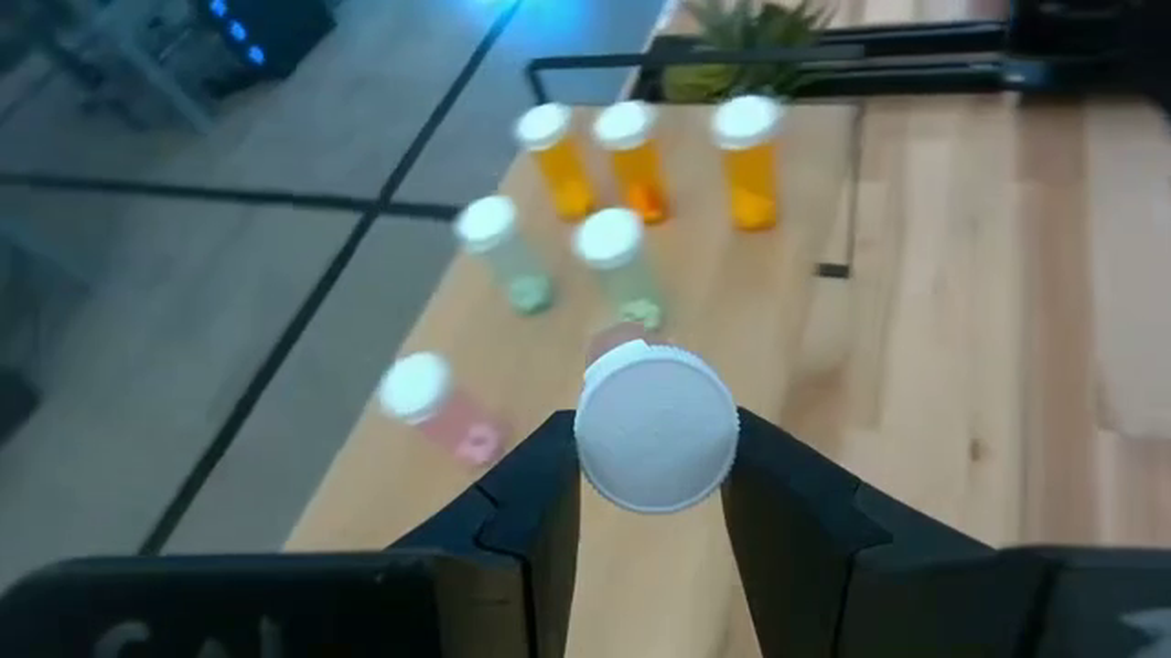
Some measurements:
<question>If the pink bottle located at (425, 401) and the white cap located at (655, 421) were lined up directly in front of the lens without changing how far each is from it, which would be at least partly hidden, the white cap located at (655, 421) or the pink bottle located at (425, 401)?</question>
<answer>the pink bottle</answer>
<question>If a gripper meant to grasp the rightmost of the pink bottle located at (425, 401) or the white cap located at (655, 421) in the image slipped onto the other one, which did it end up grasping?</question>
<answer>the pink bottle</answer>
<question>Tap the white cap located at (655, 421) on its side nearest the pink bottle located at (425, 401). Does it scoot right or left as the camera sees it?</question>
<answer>right</answer>
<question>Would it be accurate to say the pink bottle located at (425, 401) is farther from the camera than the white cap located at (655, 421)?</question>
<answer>yes</answer>
